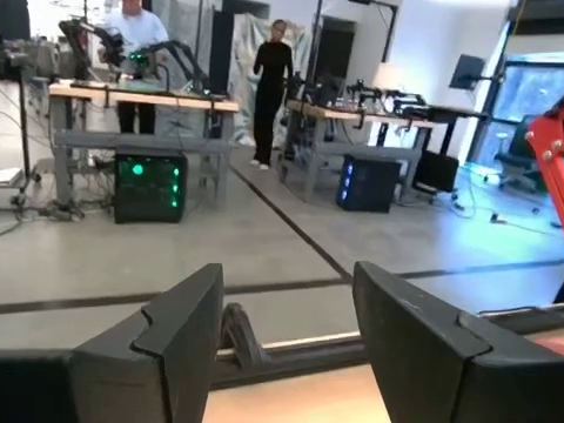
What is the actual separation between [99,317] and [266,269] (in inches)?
36.83

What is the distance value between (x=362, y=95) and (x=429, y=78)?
1335 millimetres

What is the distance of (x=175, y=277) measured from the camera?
6.501 ft

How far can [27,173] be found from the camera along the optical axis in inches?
103.08

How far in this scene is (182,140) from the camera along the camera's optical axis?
2579 mm

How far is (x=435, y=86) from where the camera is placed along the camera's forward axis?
170.08 inches

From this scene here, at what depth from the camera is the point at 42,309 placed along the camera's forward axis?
1572 mm

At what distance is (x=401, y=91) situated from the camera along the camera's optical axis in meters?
3.454

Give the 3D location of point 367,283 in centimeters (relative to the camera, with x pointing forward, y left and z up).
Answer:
(9.6, -2.1, -1.8)

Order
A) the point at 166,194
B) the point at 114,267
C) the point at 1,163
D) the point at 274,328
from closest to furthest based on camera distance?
the point at 274,328
the point at 114,267
the point at 166,194
the point at 1,163

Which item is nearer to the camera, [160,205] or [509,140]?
[160,205]

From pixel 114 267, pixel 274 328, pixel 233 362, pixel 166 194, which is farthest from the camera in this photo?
pixel 166 194

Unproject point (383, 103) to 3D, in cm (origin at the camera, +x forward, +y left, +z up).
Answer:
(352.1, -91.4, 97.4)

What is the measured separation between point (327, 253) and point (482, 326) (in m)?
2.487

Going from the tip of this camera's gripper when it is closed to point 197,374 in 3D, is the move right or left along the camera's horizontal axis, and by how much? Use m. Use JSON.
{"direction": "left", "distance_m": 0.020}

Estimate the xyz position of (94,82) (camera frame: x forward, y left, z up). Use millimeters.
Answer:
(2200, 1121, 769)

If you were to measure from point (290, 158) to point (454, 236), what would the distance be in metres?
1.779

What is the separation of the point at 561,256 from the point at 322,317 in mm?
2419

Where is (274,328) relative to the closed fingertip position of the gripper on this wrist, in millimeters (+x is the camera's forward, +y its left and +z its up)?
(1588, 40, -503)

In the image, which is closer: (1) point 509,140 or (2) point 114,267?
(2) point 114,267

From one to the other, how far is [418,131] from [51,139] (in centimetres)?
295.3

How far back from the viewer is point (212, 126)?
101.47 inches

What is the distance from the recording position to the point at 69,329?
148.7 centimetres

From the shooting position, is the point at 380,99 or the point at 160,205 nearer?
the point at 160,205

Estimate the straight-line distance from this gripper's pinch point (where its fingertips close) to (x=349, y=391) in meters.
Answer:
0.257

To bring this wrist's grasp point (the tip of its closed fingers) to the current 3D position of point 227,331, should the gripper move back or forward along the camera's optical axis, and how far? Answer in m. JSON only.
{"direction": "forward", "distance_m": 0.217}

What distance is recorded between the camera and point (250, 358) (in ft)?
1.011
